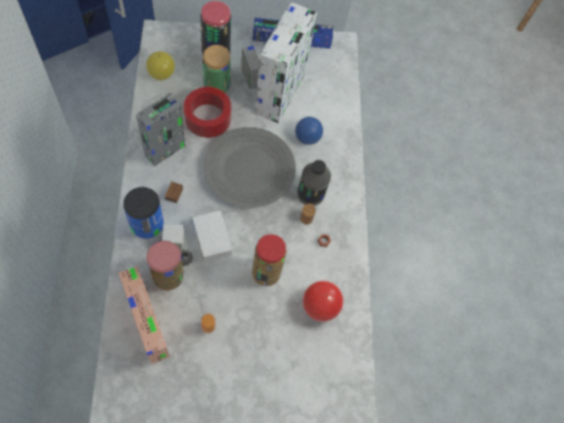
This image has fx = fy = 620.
Q: How far off is the box seen at 250,66 from whoever took this picture?
A: 4.8 ft
Q: What is the distance between the can seen at 165,265 and the spot at pixel 271,273, measured point to point?
A: 0.7 ft
Q: please estimate depth for the spot at pixel 523,120
A: 8.0 ft
Q: Need depth of the can seen at 165,265 from the camera.
A: 3.9 ft
Q: Camera-to-ball seen at 309,130 range?
A: 4.6 ft
Q: Let me know the depth of the jar seen at 216,67.
A: 4.6 ft
